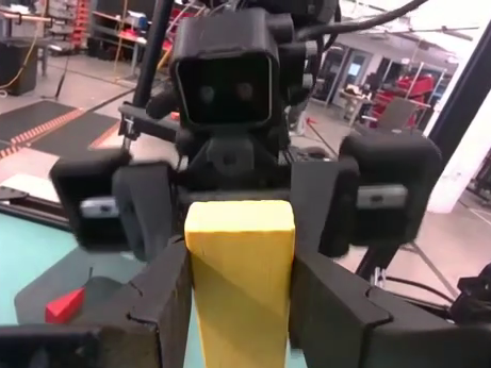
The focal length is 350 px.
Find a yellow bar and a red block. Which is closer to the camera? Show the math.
Yellow bar: pixel (240, 233), depth ≈ 8.9 cm
Red block: pixel (62, 307), depth ≈ 45.7 cm
Compare the depths: 8.9 < 45.7
Answer: yellow bar
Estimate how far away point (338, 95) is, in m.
5.143
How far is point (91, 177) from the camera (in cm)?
17.1
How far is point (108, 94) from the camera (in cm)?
495.4
